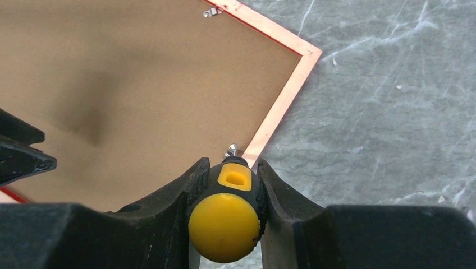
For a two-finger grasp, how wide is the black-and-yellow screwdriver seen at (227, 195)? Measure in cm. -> Best guess: 4 centimetres.
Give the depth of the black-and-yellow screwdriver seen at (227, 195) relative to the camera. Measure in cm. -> It's 9 centimetres away.
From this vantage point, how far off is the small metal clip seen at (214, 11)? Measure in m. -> 0.27 metres from the camera.
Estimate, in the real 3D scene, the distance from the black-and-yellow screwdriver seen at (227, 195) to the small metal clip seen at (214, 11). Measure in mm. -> approx 243 millimetres
